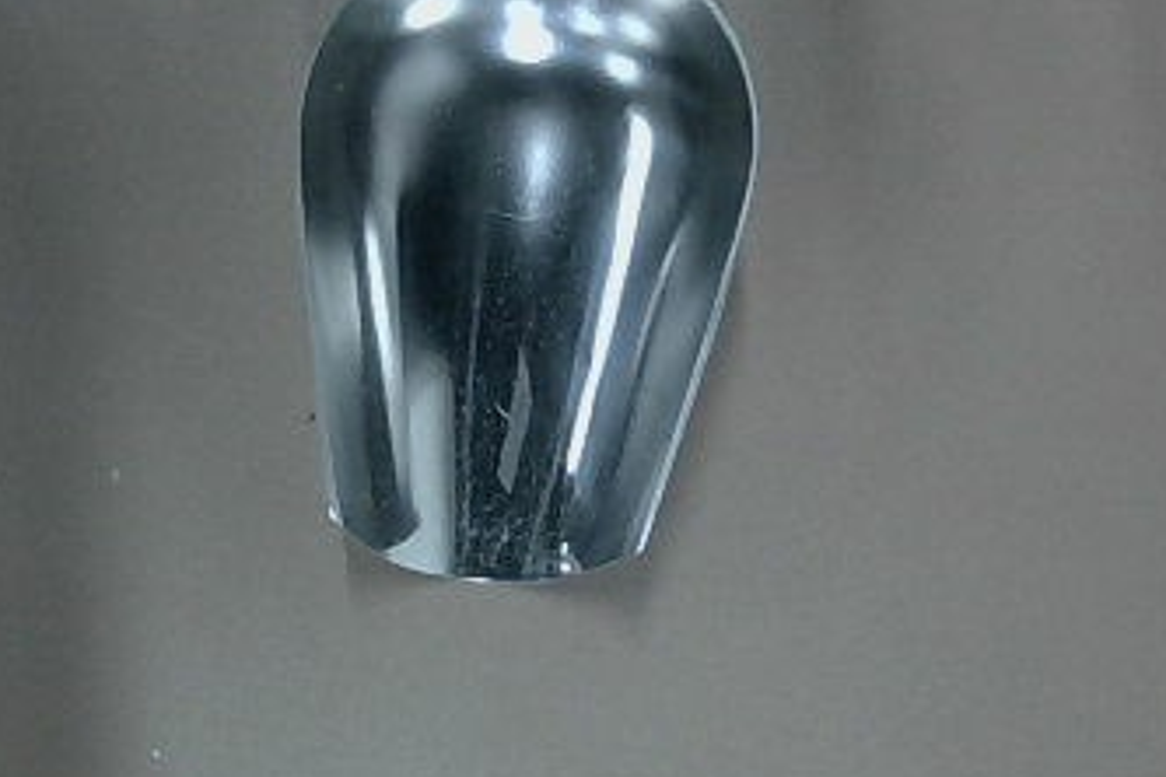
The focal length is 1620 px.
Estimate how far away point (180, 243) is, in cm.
36.9
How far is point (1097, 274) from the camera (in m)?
0.391
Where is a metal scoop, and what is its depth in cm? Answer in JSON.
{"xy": [530, 131], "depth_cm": 33.9}
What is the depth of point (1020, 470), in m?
0.387
